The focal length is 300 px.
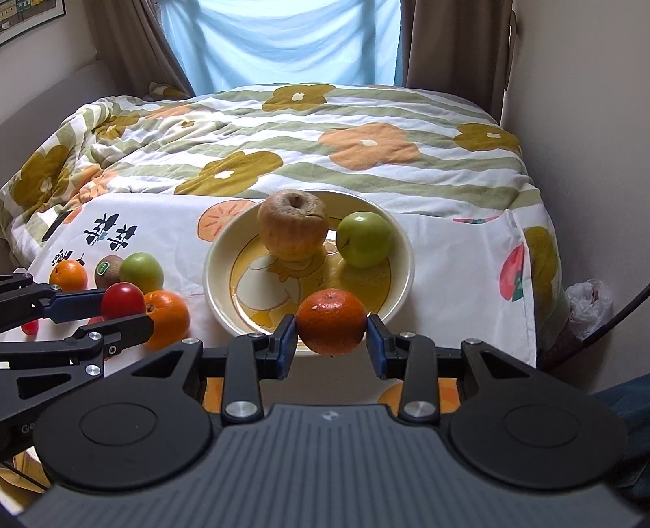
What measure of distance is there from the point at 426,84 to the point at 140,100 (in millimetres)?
1516

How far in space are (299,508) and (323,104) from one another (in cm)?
115.4

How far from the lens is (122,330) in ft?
0.415

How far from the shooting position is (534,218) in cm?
55.3

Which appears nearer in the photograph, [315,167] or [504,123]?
[315,167]

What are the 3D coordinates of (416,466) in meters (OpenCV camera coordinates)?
(0.015, 0.037, 0.041)

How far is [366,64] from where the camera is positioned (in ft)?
4.421

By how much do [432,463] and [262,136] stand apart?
3.205 feet

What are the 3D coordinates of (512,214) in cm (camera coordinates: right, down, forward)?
(22.1, -4.4, 31.4)

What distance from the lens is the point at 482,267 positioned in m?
0.299

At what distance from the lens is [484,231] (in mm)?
331

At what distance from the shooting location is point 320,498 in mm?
35

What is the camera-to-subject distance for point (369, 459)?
0.143ft

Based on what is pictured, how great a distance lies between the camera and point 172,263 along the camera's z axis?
33.3 cm

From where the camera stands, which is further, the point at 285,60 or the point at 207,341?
the point at 285,60

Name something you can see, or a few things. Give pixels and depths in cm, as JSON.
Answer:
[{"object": "kiwi", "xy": [107, 270], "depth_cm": 28.0}, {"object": "green fruit", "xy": [365, 239], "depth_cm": 27.6}, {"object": "brownish apple", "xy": [292, 225], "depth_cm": 27.0}, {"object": "small orange mandarin", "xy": [330, 321], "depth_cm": 13.1}]

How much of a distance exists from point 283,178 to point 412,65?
951 millimetres

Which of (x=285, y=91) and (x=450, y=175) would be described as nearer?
(x=450, y=175)
